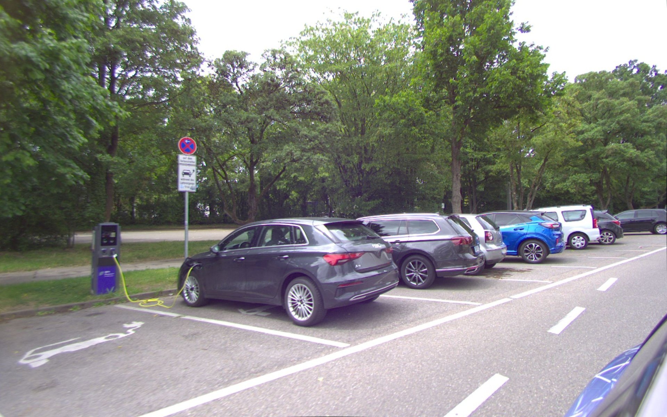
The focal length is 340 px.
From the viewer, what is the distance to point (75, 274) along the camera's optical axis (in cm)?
940

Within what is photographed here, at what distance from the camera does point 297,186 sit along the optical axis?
105 feet

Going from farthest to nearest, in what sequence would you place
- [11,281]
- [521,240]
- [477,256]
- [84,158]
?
[84,158] > [521,240] > [11,281] > [477,256]

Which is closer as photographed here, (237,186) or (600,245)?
(600,245)

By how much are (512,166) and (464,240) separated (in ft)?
58.6

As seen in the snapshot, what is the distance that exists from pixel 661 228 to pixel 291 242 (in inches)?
935

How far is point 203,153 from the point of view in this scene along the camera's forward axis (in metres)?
13.6

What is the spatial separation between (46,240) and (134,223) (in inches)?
807

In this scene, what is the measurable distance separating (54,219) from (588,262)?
757 inches

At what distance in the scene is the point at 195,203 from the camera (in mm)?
36511

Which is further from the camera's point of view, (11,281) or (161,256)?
(161,256)

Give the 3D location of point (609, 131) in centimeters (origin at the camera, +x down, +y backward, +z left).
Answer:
(-513, -2523, -2053)

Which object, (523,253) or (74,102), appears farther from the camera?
(523,253)

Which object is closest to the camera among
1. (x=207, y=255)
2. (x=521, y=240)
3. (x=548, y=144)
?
(x=207, y=255)

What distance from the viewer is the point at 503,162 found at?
20.6 metres

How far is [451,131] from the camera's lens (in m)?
15.2

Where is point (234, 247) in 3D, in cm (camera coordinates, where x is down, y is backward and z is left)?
(69, -574, 158)

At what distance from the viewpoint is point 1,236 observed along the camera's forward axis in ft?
41.3

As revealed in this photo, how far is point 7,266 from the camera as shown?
33.7ft

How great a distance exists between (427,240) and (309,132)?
8.71 meters

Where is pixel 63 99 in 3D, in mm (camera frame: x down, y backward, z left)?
(-2081, -7072, 5457)

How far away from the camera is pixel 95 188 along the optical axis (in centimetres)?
1356

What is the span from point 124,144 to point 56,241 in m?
5.59
